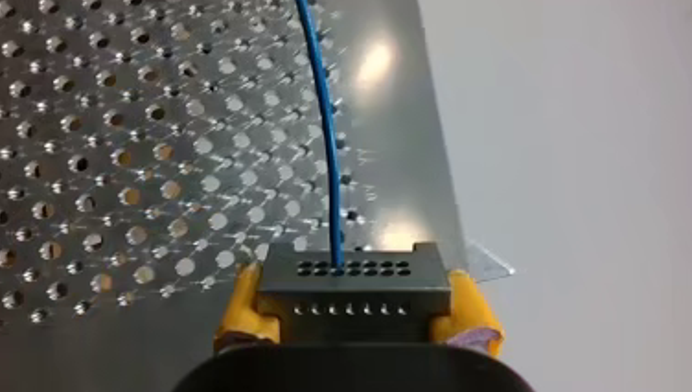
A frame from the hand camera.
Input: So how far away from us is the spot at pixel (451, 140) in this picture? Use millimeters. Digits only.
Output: 334
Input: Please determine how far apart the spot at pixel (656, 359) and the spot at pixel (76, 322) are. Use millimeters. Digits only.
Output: 344
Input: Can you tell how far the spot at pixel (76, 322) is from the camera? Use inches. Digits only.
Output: 10.6
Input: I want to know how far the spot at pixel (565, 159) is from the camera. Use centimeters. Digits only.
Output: 34.9
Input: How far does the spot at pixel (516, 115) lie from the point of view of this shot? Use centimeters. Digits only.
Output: 34.4
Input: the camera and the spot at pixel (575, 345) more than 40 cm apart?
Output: nope
